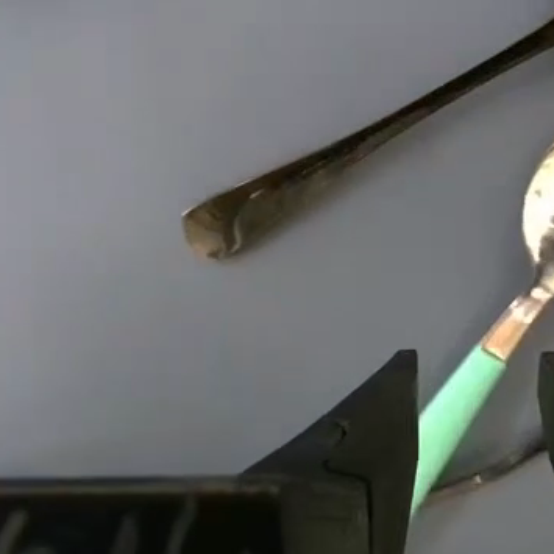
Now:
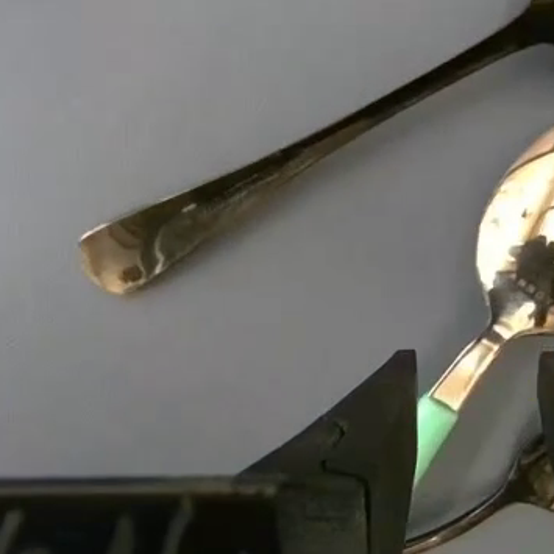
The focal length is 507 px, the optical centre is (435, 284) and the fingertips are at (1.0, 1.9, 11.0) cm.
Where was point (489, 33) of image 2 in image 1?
[537, 26]
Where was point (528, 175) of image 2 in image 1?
out of view
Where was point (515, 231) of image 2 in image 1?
out of view
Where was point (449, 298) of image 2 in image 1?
[498, 261]
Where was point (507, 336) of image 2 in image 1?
[552, 292]
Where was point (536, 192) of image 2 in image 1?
out of view
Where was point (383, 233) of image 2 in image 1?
[440, 205]
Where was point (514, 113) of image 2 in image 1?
out of view
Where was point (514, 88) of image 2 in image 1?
out of view
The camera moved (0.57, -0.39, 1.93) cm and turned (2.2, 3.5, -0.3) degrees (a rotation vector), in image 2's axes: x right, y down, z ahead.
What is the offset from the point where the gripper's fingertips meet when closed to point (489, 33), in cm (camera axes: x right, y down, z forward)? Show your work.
In image 1: (537, 26)
Lens distortion: small
Without the rotation = (537, 26) rotated by (-2.2, -3.5, 0.3) degrees = (505, 53)
Parallax in y = 53 − 33 = 20 px
Pixels from centre = 53 − 284 = -231 px
Depth = (focal length × move down − pixels from centre × move ahead) ÷ parallax = (507 × (-0.39) − (-231) × 1.93) ÷ 20 = (-197.73 − (-445.83)) ÷ 20 = 248.1 ÷ 20 = 12.4 cm
Right of the camera = (x − centre x) × depth ÷ focal length = (489 − 435) × 12.4 ÷ 507 = 1.3 cm
Down from the camera = (y − centre y) × depth ÷ focal length = (33 − 284) × 12.4 ÷ 507 = -6.1 cm
From the fingertips = (right, down, depth) − fingertips = (1.3, -6.1, 12.4) − (1.0, 1.9, 11.0) = (0.3, -8.0, 1.4) cm
Would the fingertips close on that exact spot? no
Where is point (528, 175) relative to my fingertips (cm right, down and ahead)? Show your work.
In image 1: out of view, so can't triangulate
Depth ≈ 11.6 cm
Right of the camera = (x − centre x) × depth ÷ focal length = (528 − 435) × 11.6 ÷ 507 = 2.1 cm
Down from the camera = (y − centre y) × depth ÷ focal length = (175 − 284) × 11.6 ÷ 507 = -2.5 cm
From the fingertips = (right, down, depth) − fingertips = (2.1, -2.5, 11.6) − (1.0, 1.9, 11.0) = (1.1, -4.4, 0.6) cm
Would the fingertips close on that exact spot? no
